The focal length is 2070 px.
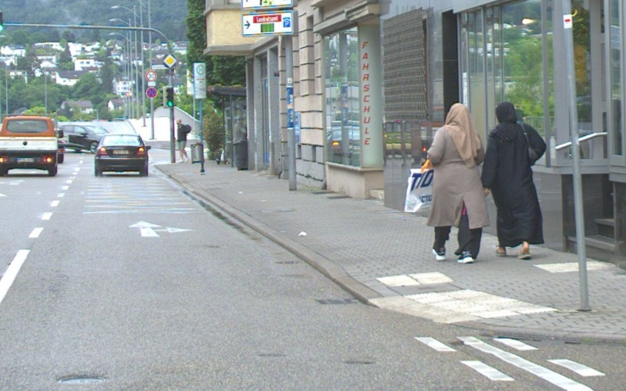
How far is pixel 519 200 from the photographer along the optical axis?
20.3 metres

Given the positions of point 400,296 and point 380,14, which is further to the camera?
point 380,14

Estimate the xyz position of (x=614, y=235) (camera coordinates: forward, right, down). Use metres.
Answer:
(20.51, 2.99, 0.39)

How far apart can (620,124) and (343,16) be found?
19727mm

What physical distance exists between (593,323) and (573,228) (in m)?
5.94

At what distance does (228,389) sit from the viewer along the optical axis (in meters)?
11.4

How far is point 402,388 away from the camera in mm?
11446

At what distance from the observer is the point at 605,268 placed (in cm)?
1848

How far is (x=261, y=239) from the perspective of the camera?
2656 centimetres

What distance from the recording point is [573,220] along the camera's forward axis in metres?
21.1

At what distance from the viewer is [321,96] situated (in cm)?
4664

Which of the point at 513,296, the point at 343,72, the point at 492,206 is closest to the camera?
the point at 513,296

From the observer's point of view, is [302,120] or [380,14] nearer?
[380,14]

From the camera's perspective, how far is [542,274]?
60.1ft

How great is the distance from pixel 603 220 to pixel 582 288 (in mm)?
3752

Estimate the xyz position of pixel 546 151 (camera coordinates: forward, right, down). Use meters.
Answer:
(20.27, 2.29, -0.42)

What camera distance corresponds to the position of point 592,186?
20686 millimetres

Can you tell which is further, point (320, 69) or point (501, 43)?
point (320, 69)

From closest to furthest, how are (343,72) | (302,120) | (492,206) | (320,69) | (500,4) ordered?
(492,206)
(500,4)
(343,72)
(320,69)
(302,120)

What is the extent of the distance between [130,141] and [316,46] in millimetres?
17989

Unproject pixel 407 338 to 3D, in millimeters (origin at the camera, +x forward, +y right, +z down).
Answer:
(14490, 661, 988)

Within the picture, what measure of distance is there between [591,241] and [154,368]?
360 inches

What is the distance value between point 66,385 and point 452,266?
28.3 ft
